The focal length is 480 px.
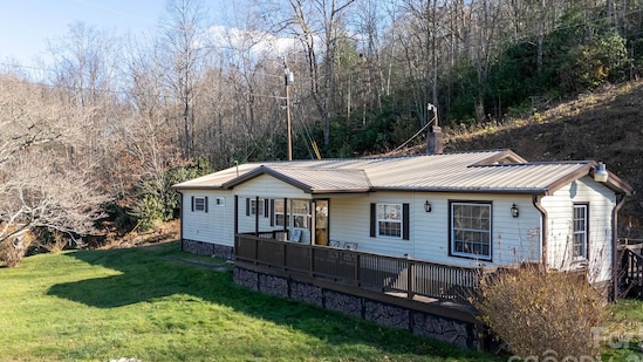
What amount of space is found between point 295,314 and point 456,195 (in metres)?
4.60

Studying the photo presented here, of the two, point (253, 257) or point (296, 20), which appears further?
point (296, 20)

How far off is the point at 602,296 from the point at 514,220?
142 inches

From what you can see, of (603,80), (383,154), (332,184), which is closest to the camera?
(332,184)

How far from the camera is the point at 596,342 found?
6072 mm

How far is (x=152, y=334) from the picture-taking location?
33.4 feet

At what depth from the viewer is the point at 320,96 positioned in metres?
36.1

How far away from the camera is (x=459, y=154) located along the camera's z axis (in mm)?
15003

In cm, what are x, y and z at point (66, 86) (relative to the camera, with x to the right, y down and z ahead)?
(-1952, -726, 3796)

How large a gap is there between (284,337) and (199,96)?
31.0 meters

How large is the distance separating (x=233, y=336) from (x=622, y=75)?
81.2 feet

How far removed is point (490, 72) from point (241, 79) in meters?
19.3

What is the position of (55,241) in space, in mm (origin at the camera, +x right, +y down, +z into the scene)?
(-14290, 3282, 26628)

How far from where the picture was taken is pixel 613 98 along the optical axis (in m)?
23.2

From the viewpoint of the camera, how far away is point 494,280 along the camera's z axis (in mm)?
7144

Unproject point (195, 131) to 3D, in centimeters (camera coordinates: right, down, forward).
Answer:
(-931, -363, 3619)

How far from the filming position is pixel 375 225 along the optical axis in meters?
13.2

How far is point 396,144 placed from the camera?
31390 mm

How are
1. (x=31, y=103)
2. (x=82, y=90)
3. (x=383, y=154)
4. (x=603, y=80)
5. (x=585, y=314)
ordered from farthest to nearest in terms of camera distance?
(x=82, y=90)
(x=383, y=154)
(x=603, y=80)
(x=31, y=103)
(x=585, y=314)

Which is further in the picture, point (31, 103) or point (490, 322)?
point (31, 103)

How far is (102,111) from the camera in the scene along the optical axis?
35890 mm

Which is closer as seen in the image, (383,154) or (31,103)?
(31,103)

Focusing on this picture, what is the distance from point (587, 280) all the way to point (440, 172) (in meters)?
6.63
